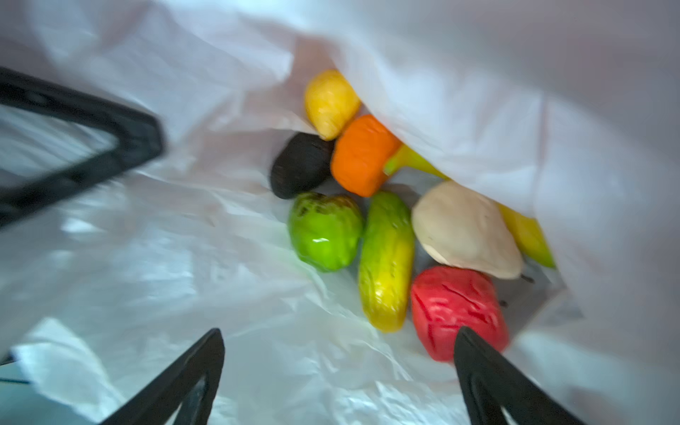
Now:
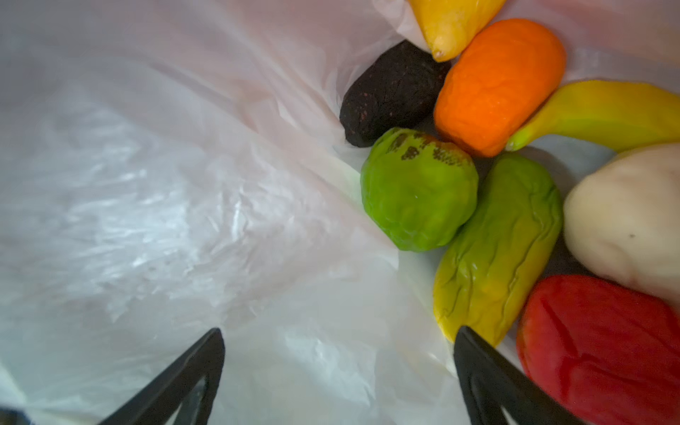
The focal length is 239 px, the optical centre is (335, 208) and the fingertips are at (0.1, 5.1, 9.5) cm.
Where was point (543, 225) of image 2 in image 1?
[399, 229]
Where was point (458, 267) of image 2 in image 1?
[363, 272]
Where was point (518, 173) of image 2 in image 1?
[380, 201]
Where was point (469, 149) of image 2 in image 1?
[351, 193]
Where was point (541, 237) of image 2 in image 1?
[401, 237]
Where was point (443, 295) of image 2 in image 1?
[359, 294]
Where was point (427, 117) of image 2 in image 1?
[328, 175]
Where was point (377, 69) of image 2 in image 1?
[287, 150]
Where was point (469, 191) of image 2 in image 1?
[342, 227]
